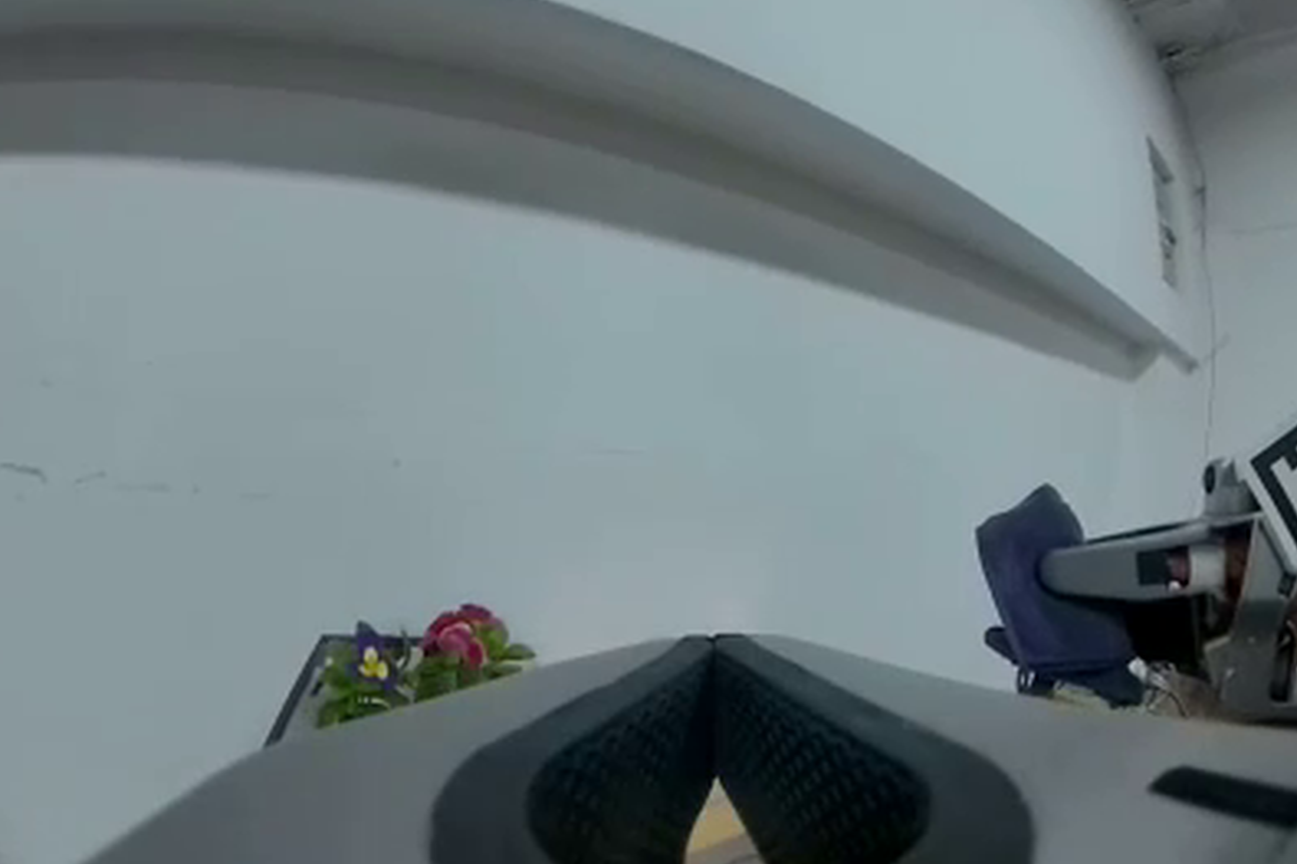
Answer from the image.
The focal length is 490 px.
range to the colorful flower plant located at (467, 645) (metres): 0.429
